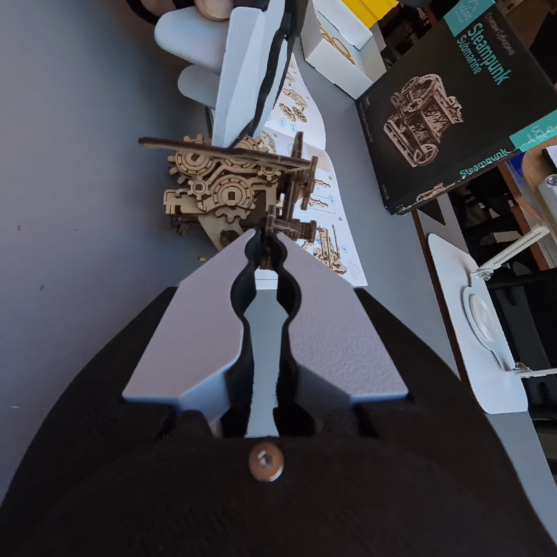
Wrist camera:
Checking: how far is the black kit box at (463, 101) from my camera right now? 11.7 in
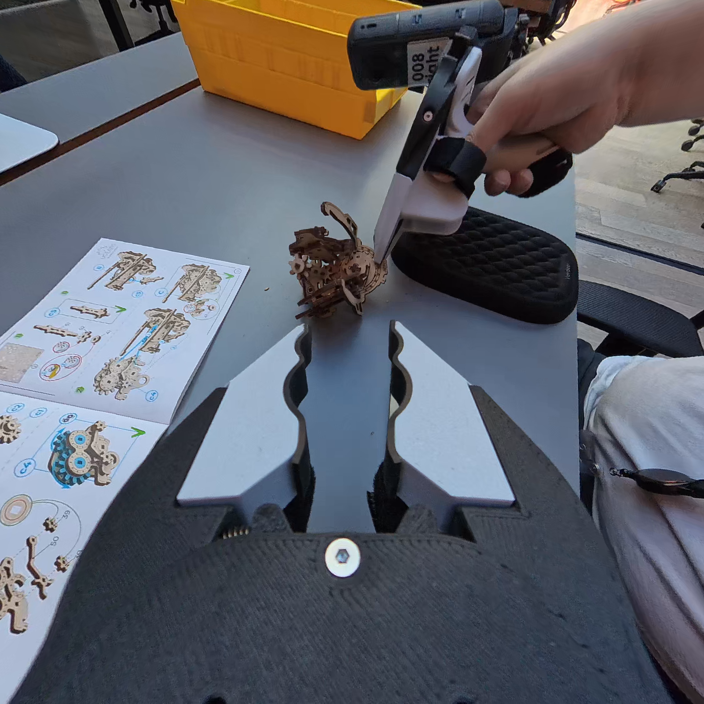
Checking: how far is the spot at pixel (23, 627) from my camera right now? 5.5 in
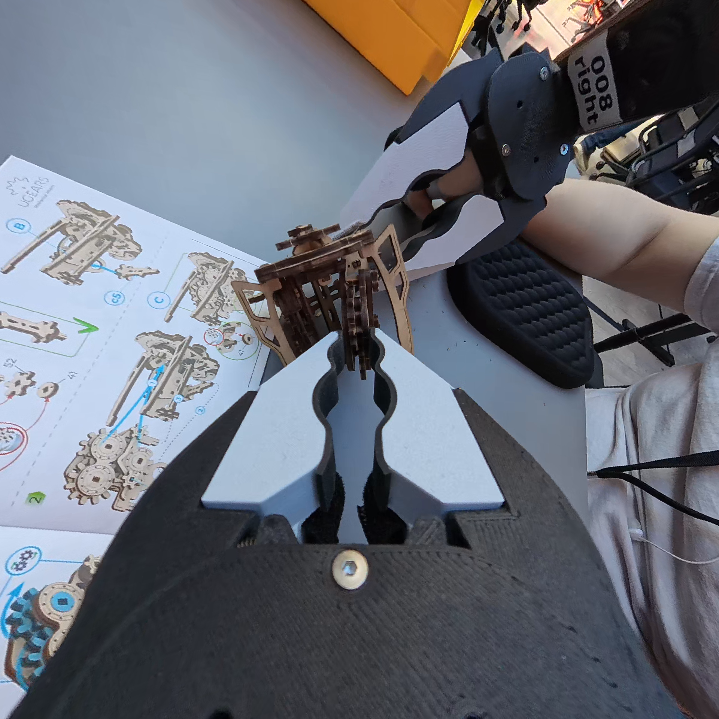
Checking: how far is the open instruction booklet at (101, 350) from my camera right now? 5.4 in
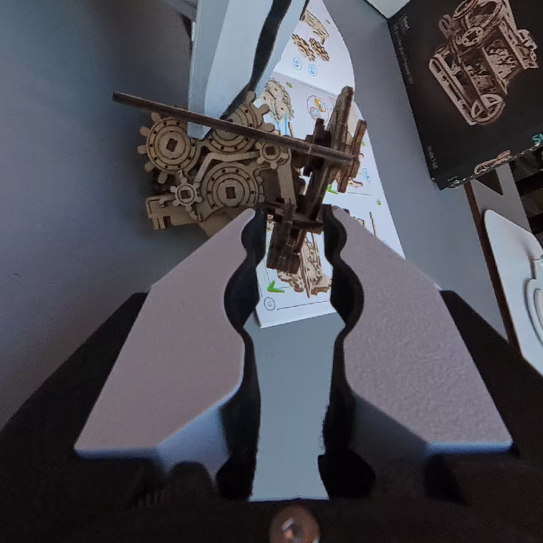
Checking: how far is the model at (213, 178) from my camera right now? 5.8 in
